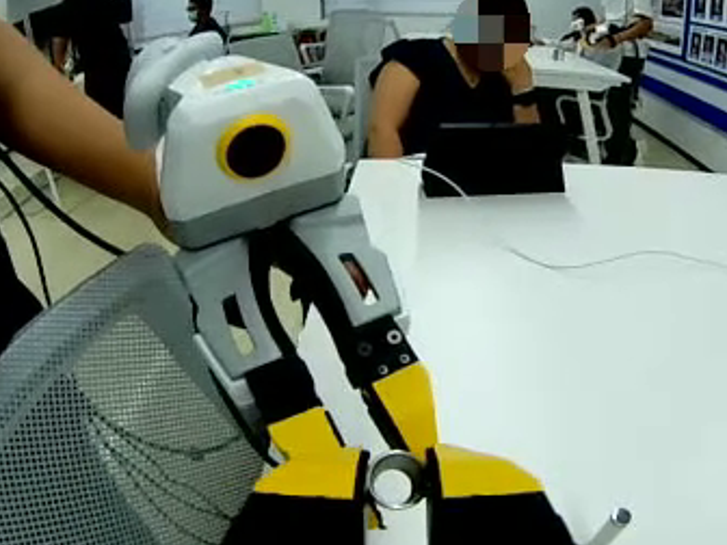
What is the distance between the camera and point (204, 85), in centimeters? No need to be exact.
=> 15 centimeters
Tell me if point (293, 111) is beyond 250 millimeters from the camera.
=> No
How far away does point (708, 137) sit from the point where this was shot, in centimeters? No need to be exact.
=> 257 centimeters
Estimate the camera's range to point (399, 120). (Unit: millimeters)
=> 1029 millimeters
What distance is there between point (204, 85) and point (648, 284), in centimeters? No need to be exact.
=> 49 centimeters
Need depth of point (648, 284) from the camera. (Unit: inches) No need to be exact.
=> 18 inches
